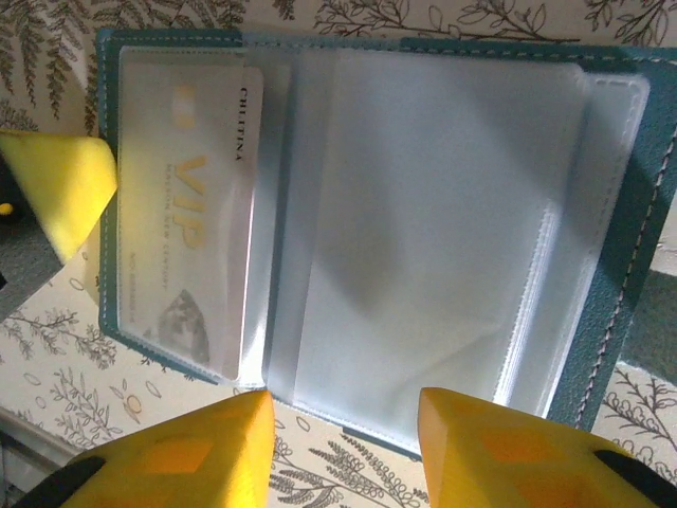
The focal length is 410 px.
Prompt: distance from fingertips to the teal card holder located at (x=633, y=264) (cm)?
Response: Looks like 6.7 centimetres.

